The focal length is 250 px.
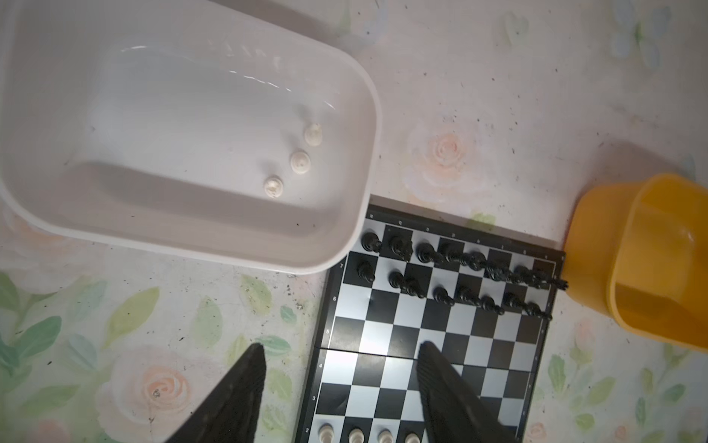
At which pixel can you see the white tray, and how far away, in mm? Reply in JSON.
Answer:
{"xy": [367, 113], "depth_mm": 212}

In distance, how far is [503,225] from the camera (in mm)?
316

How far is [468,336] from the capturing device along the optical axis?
0.297m

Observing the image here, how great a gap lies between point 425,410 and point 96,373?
11.85 inches

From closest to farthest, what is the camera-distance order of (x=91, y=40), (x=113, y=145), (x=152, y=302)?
1. (x=91, y=40)
2. (x=113, y=145)
3. (x=152, y=302)

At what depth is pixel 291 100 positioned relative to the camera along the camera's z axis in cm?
24.1

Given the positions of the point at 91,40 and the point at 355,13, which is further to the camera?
the point at 355,13

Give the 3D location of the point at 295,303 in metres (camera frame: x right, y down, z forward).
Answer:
(-0.061, 0.079, 0.263)

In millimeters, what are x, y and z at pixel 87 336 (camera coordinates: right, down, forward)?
(-241, 98, 221)

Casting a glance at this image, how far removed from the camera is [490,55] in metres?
0.293

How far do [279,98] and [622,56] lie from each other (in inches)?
17.32

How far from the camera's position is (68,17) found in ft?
0.531

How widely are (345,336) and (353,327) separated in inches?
0.44

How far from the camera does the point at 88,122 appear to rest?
0.201 meters

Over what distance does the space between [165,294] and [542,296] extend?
0.413 meters

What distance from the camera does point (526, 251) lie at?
0.306m

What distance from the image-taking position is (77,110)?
19.3cm

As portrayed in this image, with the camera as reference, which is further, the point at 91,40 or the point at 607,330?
the point at 607,330
